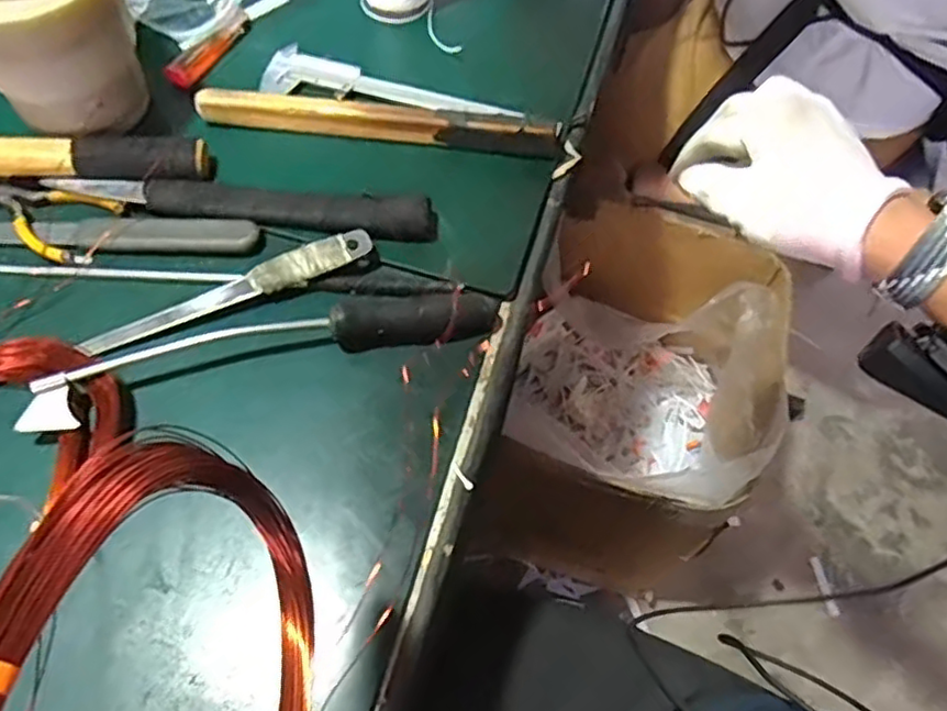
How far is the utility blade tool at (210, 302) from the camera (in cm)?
43.8
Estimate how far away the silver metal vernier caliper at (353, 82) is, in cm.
50.7
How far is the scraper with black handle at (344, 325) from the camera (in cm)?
42.3
